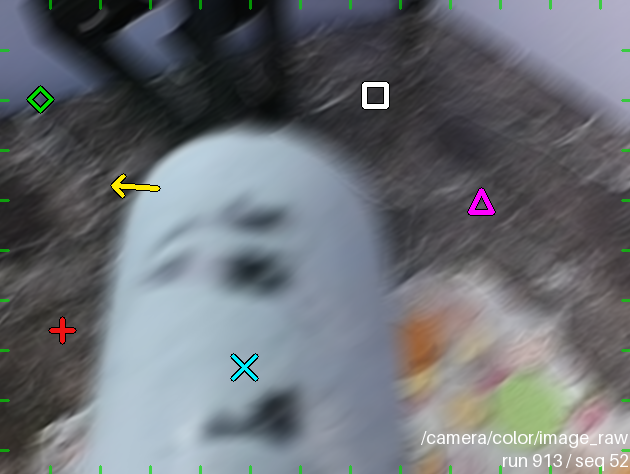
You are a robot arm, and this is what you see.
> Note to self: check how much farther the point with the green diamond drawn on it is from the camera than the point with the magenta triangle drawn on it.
0.097 metres
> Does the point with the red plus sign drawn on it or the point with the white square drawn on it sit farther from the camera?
the point with the white square drawn on it
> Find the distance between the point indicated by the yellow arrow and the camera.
0.459 metres
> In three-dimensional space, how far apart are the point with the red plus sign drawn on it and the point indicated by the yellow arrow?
0.142 metres
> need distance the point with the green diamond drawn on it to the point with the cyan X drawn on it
0.599 metres
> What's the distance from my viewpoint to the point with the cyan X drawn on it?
0.067 metres
